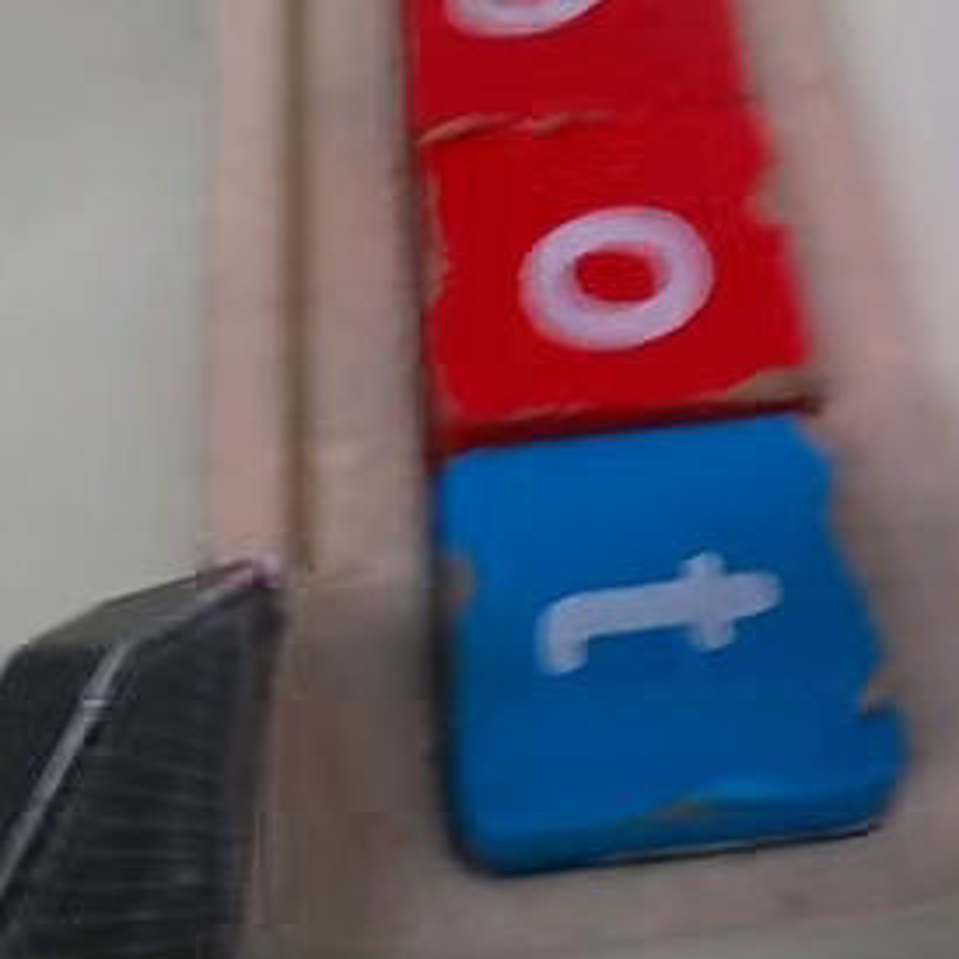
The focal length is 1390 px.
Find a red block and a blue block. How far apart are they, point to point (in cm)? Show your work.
Red block: pixel (610, 271), depth ≈ 11.6 cm
Blue block: pixel (663, 645), depth ≈ 10.1 cm
Gap across the image ≈ 3.0 cm
Depth gap = 11.6 - 10.1 = 1.5 cm
Distance = √(gap across the image² + depth gap²) = √(3.0² + 1.5²) = 3.4 cm
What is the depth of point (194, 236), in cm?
12.8
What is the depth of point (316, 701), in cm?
10.6
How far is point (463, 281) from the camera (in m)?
0.12
